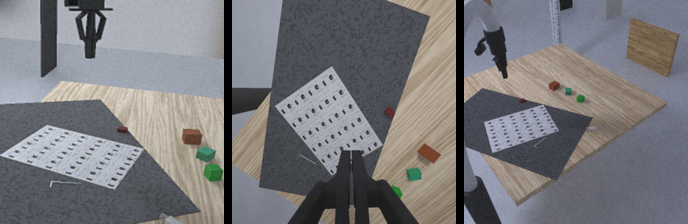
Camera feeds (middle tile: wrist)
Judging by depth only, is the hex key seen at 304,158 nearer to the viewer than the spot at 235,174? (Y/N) Y.
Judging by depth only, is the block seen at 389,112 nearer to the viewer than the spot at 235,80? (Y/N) Y.
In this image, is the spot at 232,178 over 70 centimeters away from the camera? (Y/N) Y.
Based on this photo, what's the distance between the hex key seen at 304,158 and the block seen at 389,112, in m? 0.316 meters.
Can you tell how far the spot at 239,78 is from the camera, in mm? 952 millimeters.
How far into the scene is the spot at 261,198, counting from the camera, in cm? 119.7 centimeters.
